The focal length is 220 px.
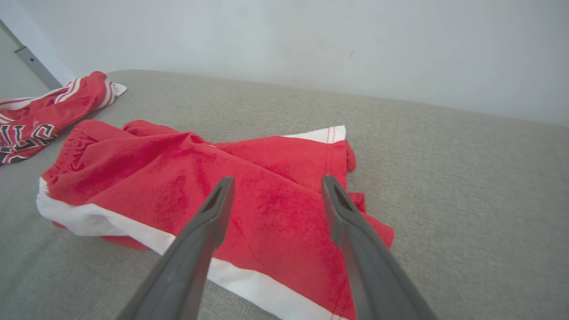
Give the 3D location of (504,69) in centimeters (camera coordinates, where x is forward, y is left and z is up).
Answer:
(33.8, -36.0, 17.5)

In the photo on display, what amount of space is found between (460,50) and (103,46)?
963 mm

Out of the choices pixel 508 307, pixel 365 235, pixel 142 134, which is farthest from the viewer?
pixel 142 134

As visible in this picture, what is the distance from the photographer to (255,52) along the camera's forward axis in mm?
498

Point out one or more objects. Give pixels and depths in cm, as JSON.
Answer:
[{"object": "shorts", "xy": [177, 177], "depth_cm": 18.6}, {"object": "jersey", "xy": [40, 119], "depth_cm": 32.0}]

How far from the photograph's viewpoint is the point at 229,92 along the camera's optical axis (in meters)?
0.37

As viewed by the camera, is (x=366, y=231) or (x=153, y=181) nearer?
(x=366, y=231)

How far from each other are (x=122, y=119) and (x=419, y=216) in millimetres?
421

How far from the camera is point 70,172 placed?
196 mm

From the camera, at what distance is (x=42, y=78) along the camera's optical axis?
82.7 cm

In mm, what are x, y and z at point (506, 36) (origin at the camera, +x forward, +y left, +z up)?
(308, -336, 212)

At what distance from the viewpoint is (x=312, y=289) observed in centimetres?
15.3

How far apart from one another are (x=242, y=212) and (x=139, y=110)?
302 mm

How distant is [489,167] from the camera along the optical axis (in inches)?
8.49

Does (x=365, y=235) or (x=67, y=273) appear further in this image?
(x=67, y=273)

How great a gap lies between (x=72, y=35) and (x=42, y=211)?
88.8 centimetres

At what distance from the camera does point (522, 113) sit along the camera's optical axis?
1.210 ft

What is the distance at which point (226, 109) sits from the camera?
0.33 m
